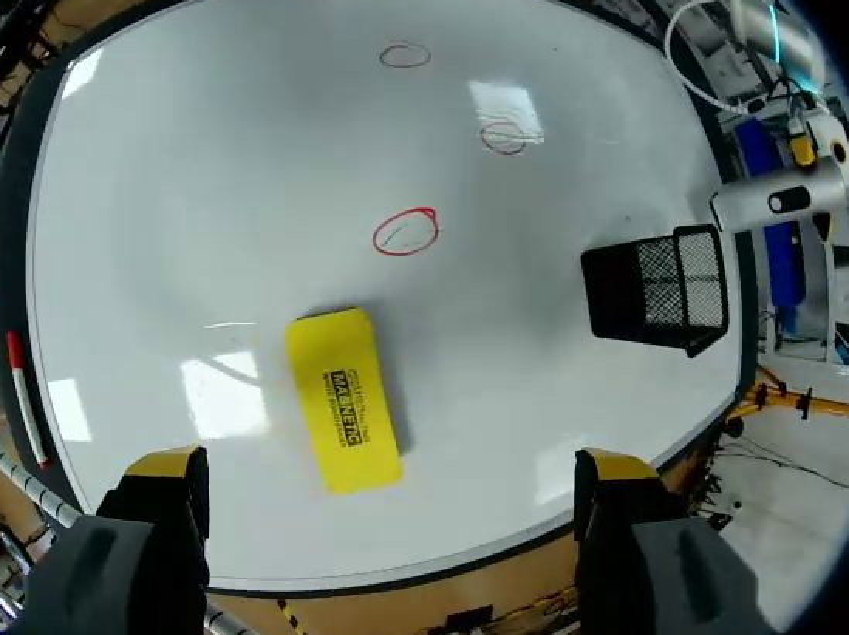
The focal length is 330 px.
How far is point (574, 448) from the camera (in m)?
0.23
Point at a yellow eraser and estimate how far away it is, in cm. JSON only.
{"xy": [330, 345], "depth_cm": 17.5}
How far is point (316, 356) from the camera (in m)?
0.17
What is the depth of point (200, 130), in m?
0.18
